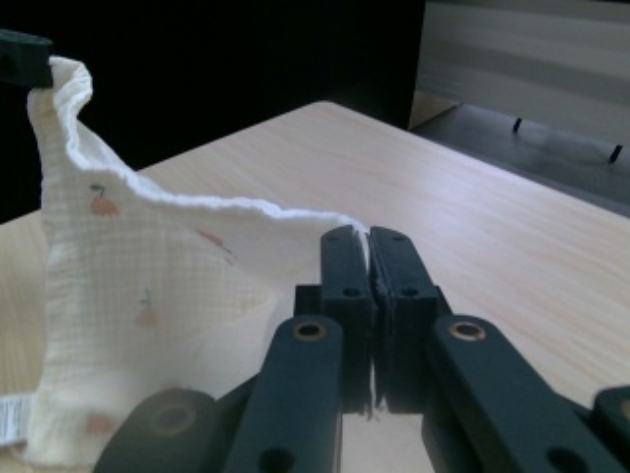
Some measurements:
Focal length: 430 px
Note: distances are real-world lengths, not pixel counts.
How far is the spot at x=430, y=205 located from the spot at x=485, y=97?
Roughly 134.1 centimetres.
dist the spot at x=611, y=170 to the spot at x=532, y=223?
Around 151.1 centimetres.
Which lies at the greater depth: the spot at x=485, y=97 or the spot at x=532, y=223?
I'd go with the spot at x=485, y=97.
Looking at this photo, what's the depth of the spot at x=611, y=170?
159.4 centimetres, roughly.
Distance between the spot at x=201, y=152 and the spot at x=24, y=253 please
I'd say 25.3 centimetres.
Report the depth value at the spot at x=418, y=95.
The depth is 202.1 centimetres.
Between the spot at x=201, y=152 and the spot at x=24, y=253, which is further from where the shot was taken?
The spot at x=201, y=152 is further away.
